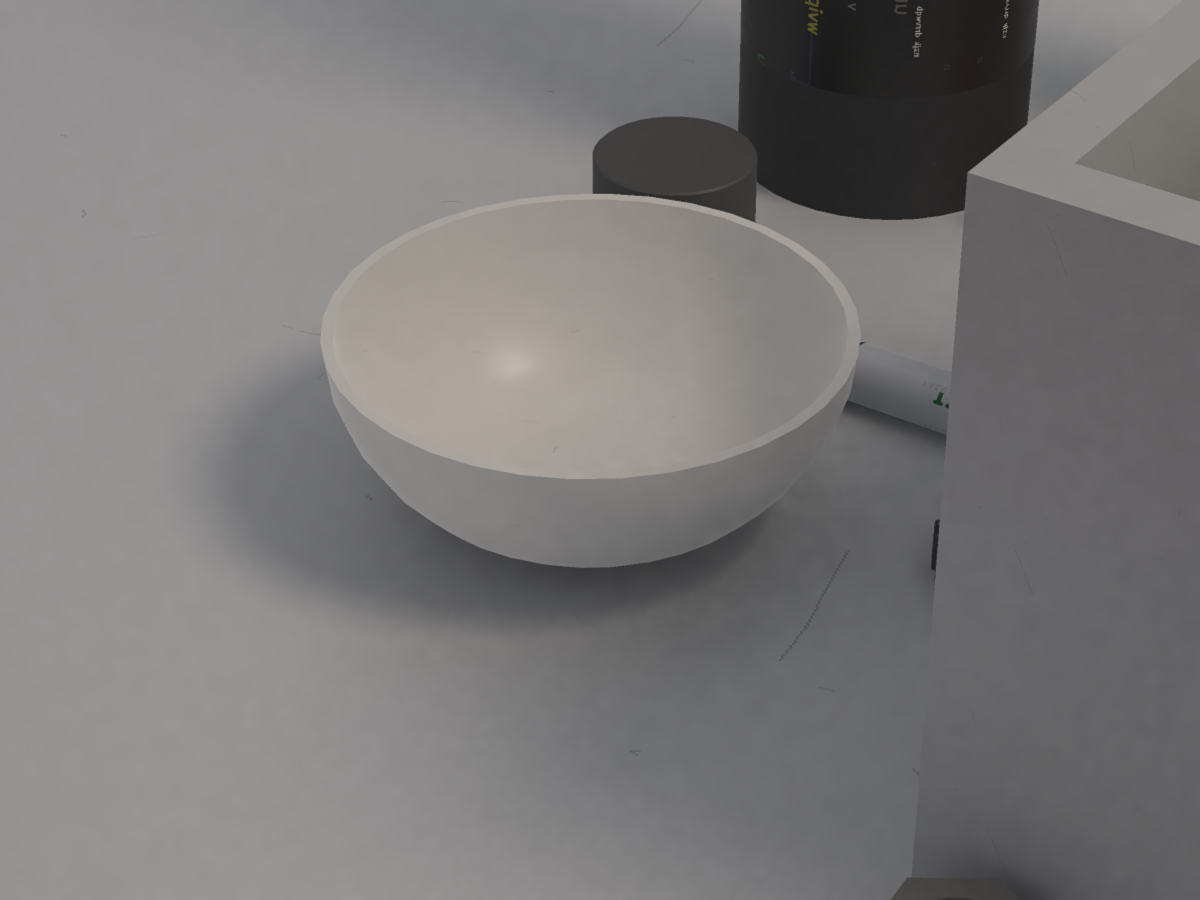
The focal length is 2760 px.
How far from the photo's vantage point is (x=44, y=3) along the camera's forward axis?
0.939 metres

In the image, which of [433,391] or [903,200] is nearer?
[433,391]

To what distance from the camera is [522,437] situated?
71.2cm

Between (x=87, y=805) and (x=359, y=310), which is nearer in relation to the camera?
(x=87, y=805)

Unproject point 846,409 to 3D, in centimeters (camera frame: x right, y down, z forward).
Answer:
(6.5, -1.1, 73.0)

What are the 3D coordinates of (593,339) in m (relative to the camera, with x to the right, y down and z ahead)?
(-0.002, -0.029, 0.729)

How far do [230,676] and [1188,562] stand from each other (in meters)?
0.241

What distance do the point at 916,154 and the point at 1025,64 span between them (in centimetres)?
4.4

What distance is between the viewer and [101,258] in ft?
2.615

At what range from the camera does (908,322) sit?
766 millimetres

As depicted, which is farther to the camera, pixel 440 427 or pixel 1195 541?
pixel 440 427

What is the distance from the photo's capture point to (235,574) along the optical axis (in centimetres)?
67.1

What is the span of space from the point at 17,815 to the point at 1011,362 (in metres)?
0.244

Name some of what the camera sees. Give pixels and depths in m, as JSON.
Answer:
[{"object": "bowl", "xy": [590, 373], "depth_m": 0.727}]

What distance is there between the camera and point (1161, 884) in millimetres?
537

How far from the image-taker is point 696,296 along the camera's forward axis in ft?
2.374

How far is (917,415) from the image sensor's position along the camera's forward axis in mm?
715

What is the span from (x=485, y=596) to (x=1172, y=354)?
0.232 metres
